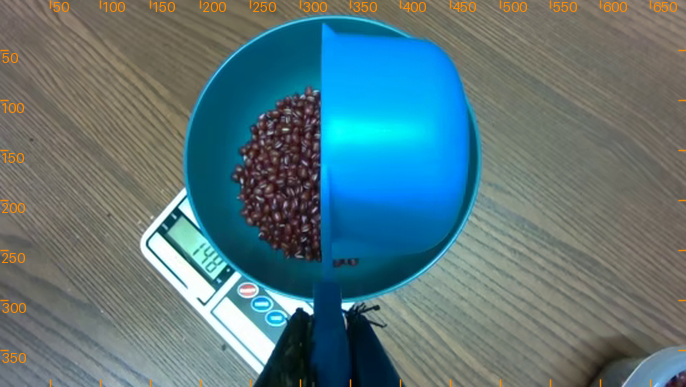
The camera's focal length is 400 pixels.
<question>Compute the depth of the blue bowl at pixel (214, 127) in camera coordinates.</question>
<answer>roughly 0.250 metres</answer>
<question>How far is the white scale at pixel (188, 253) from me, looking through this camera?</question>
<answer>roughly 0.305 metres</answer>
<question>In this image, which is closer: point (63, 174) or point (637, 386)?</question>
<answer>point (637, 386)</answer>
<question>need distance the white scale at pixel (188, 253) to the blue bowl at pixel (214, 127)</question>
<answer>roughly 0.109 metres</answer>
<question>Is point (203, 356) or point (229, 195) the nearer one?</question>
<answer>point (229, 195)</answer>
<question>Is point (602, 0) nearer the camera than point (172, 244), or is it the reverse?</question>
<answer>point (172, 244)</answer>
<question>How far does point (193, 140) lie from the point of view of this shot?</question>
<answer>roughly 0.232 metres</answer>
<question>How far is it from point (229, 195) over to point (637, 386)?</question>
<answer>roughly 0.268 metres</answer>
